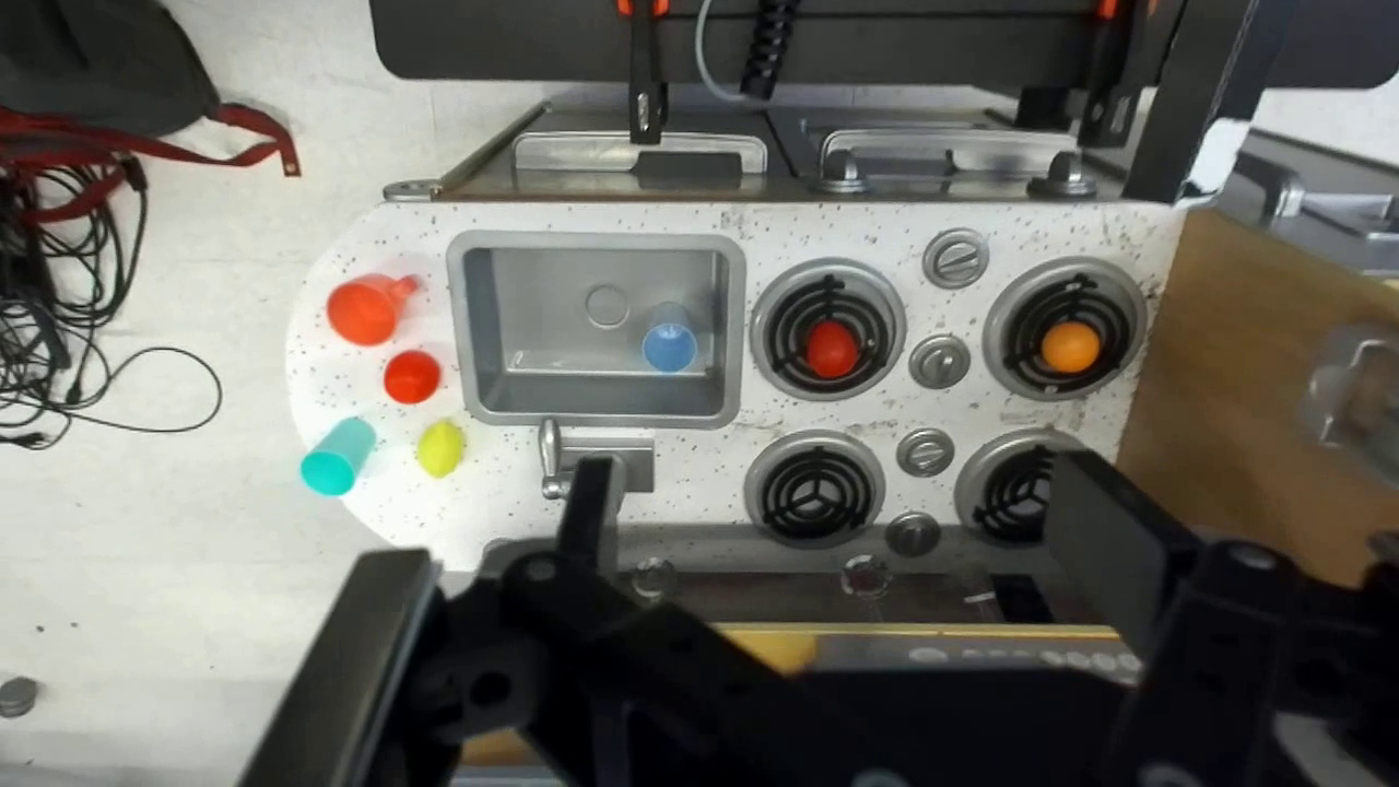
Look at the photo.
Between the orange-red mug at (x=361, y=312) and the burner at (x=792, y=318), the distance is 13.9in.
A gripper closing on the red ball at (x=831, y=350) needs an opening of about 1.8in.
